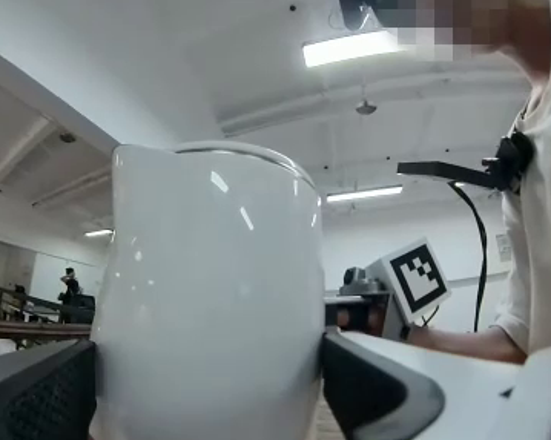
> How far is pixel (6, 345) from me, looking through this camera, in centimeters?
176.2 centimeters.
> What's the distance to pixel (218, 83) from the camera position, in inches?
100.5 inches.
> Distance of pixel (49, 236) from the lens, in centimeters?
421.7 centimeters.
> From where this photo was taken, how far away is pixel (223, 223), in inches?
3.4 inches.
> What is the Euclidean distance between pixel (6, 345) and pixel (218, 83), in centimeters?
513.7 centimeters.
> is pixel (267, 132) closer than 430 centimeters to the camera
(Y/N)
Y.
